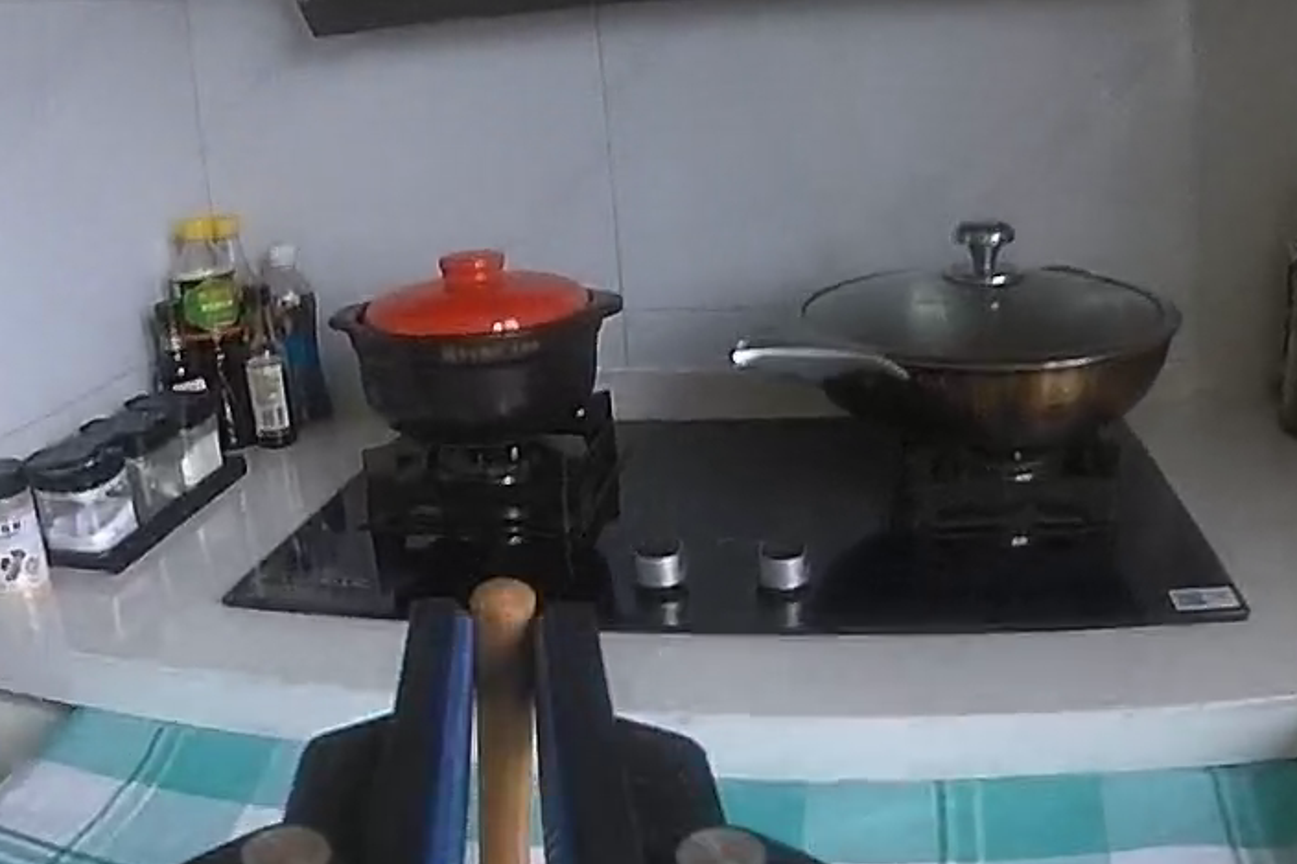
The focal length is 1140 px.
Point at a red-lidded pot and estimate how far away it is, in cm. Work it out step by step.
Pixel: (468, 358)
Endpoints: (349, 307), (592, 391)
Size in the image = √((592 - 349)² + (391 - 307)²) = 257 px
True size ≈ 21.8 cm
Depth = focal length × true size / size in the image = 1140 × 21.8 / 257 = 96.7 cm
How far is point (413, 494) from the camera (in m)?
0.95
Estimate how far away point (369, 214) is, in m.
1.26
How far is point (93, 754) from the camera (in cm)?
73.2
